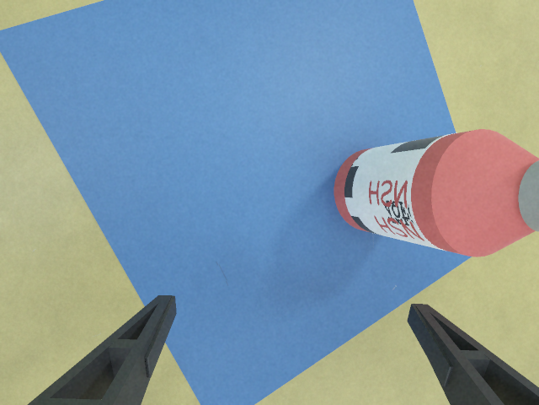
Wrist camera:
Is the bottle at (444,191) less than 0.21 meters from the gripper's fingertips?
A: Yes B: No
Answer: A
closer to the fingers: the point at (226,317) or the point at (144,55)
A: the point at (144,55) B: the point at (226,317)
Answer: B
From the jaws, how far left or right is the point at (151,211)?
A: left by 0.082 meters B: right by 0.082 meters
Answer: A
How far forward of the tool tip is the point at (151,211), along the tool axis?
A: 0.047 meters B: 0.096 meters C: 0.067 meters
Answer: B
